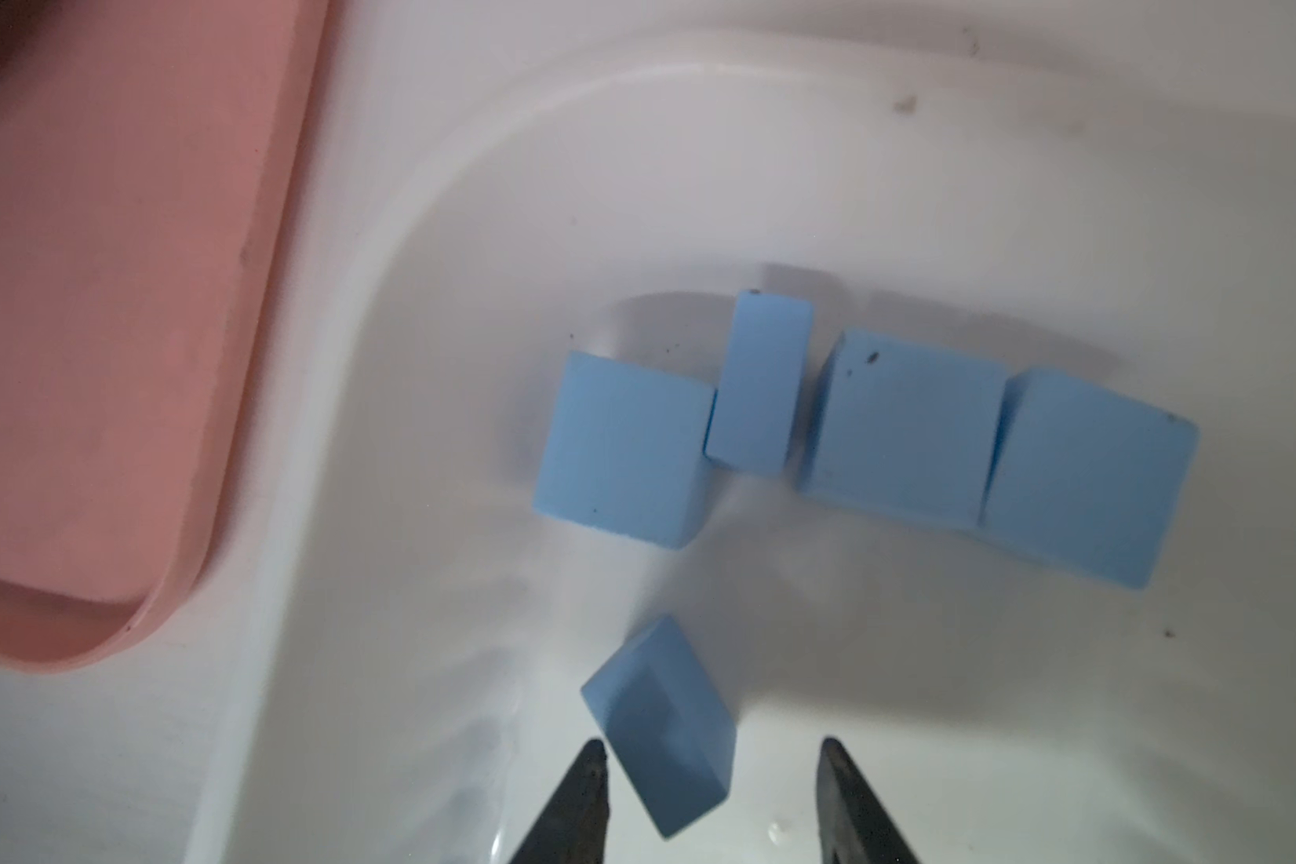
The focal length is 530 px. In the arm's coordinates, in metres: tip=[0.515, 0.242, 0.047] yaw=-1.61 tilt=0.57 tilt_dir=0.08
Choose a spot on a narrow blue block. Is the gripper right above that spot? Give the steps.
Narrow blue block: pixel (661, 714)
Spot straight below the gripper: (715, 766)
Offset right in the picture ≈ -0.009 m
Offset up in the picture ≈ 0.010 m
Picture right, in the arm's axes = (cos(yaw), sin(yaw)) = (cos(-1.61), sin(-1.61)) = (-0.039, -0.999)
Picture up, in the arm's axes = (-sin(yaw), cos(yaw)) = (0.999, -0.039)
Move = offset right × picture right + offset up × picture up = -0.009 × (-0.039, -0.999) + 0.010 × (0.999, -0.039) = (0.010, 0.009) m
New position = tip + move = (0.515, 0.242) + (0.010, 0.009) = (0.525, 0.251) m
Distance to move = √(0.010² + 0.009²) = 0.013 m
Lined up (within 0.02 m)? 0.013 < 0.02, so yes
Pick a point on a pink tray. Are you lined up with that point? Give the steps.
Pink tray: pixel (132, 106)
Spot straight below the gripper: (715, 766)
Offset right in the picture ≈ -0.162 m
Offset up in the picture ≈ 0.144 m
Picture right, in the arm's axes = (cos(yaw), sin(yaw)) = (cos(-1.61), sin(-1.61)) = (-0.039, -0.999)
Picture up, in the arm's axes = (-sin(yaw), cos(yaw)) = (0.999, -0.039)
Move = offset right × picture right + offset up × picture up = -0.162 × (-0.039, -0.999) + 0.144 × (0.999, -0.039) = (0.150, 0.156) m
New position = tip + move = (0.515, 0.242) + (0.150, 0.156) = (0.665, 0.398) m
Distance to move = √(0.150² + 0.156²) = 0.216 m
Lined up (within 0.02 m)? 0.216 ≥ 0.02, so no
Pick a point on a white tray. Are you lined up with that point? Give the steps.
White tray: pixel (1179, 760)
Spot straight below the gripper: (715, 766)
Offset right in the picture ≈ 0.098 m
Offset up in the picture ≈ -0.005 m
Picture right, in the arm's axes = (cos(yaw), sin(yaw)) = (cos(-1.61), sin(-1.61)) = (-0.039, -0.999)
Picture up, in the arm's axes = (-sin(yaw), cos(yaw)) = (0.999, -0.039)
Move = offset right × picture right + offset up × picture up = 0.098 × (-0.039, -0.999) + (-0.005) × (0.999, -0.039) = (-0.009, -0.098) m
New position = tip + move = (0.515, 0.242) + (-0.009, -0.098) = (0.506, 0.144) m
Distance to move = √((-0.009)² + (-0.098)²) = 0.098 m
Lined up (within 0.02 m)? 0.098 ≥ 0.02, so no
